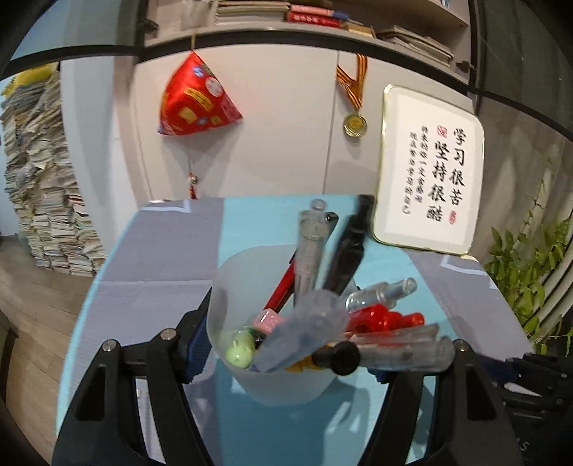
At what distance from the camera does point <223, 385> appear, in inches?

5.5

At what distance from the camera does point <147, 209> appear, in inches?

13.2

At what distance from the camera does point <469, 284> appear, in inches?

9.1

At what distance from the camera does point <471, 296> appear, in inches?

8.4

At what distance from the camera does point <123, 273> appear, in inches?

8.5

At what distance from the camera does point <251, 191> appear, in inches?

23.5

